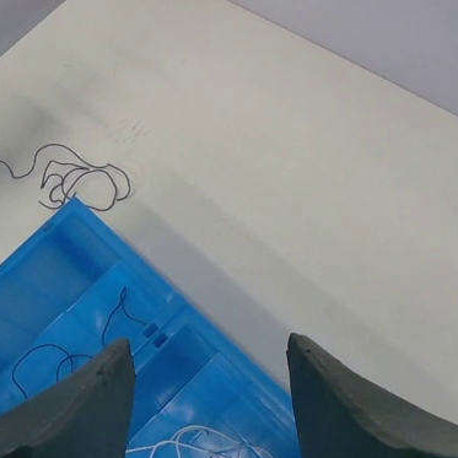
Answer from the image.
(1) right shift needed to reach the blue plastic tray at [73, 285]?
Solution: no
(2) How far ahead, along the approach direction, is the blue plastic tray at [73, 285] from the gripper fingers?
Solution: Something like 234 millimeters.
